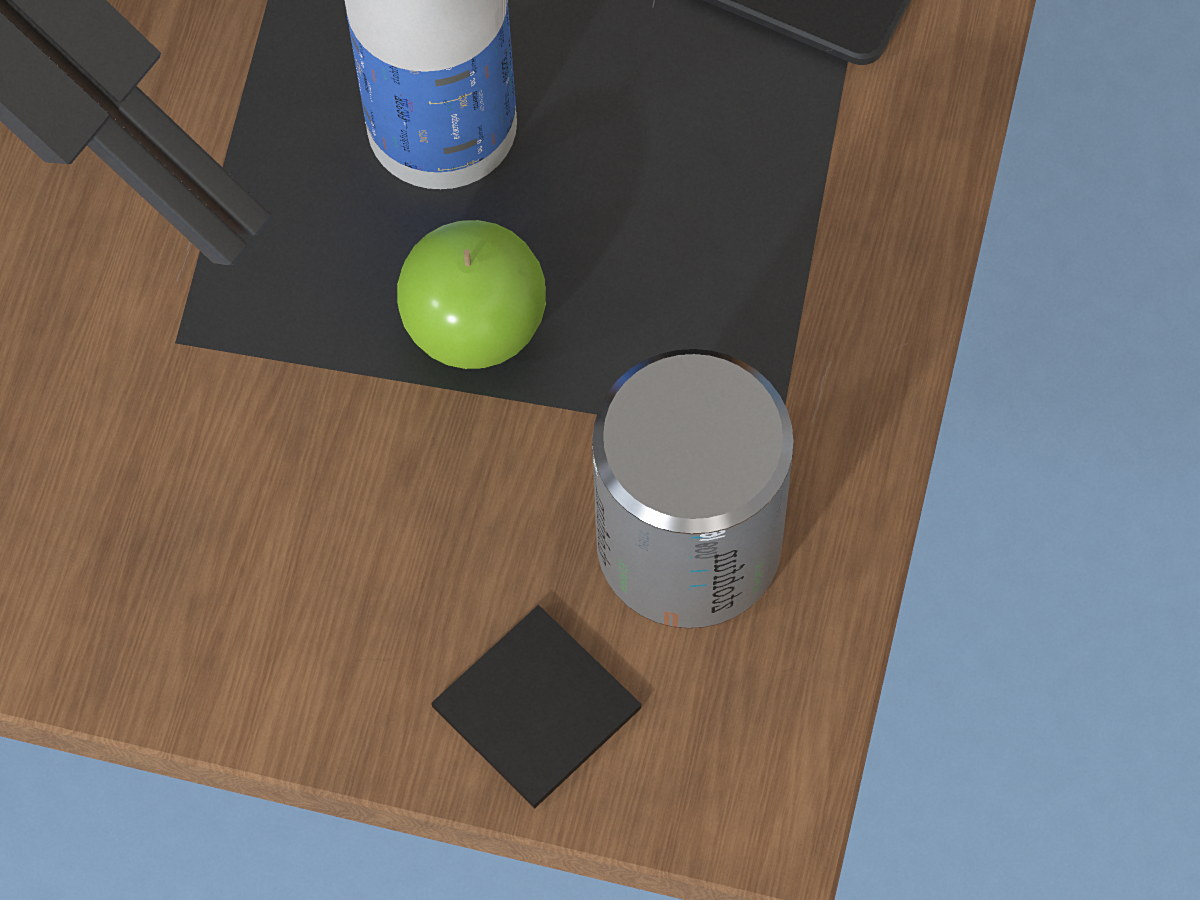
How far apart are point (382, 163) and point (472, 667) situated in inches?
9.05

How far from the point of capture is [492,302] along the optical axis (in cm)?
120.9

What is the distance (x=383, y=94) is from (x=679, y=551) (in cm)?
23.5

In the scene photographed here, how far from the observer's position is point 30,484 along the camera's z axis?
1237 mm

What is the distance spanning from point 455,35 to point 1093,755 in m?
0.800

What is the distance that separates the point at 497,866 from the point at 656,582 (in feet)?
2.175

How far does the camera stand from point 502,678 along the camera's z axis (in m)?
1.196

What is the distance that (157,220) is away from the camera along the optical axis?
1.283m

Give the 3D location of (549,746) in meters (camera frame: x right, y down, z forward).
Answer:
(-0.020, 0.115, 1.184)

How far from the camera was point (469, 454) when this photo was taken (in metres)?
1.239

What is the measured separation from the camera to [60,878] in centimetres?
179.3

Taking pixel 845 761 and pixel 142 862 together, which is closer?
pixel 845 761

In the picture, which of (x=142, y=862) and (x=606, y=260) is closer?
(x=606, y=260)

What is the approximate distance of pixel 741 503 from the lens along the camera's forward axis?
111.0 centimetres

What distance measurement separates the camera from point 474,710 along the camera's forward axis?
3.906 feet

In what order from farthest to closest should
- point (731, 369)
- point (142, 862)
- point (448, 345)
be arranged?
point (142, 862)
point (448, 345)
point (731, 369)

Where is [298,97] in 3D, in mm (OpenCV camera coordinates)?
(-129, -151, 1305)
